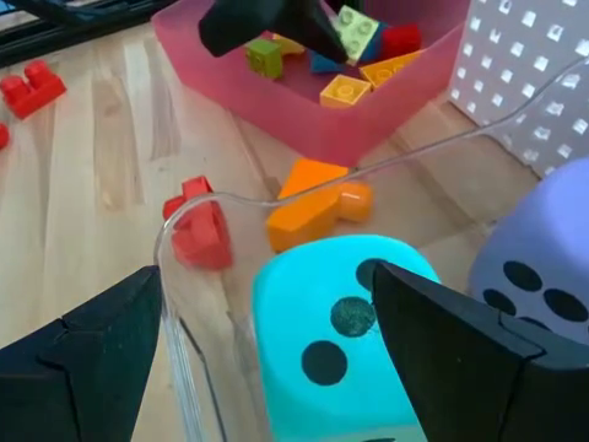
A robot must reject the incorrect claim about distance to the camera. Which does it reject: the red plastic brick at (x=28, y=96) is nearer or the teal die at (x=331, y=384) is nearer? Answer: the red plastic brick is nearer
If this image were a map with north pointing up, which of the red plastic brick at (x=28, y=96) or the teal die at (x=331, y=384) would lie further north? Answer: the red plastic brick
If this image were a map with north pointing up, which of the red plastic brick at (x=28, y=96) or the teal die at (x=331, y=384) would lie further north? Answer: the red plastic brick
For a narrow frame that holds only half the photo, right or left, which half should go in so the red plastic brick at (x=28, y=96) is included? Answer: left
Looking through the wrist camera, on which side of the gripper would you find the red plastic brick at (x=28, y=96): left or right? Answer: left
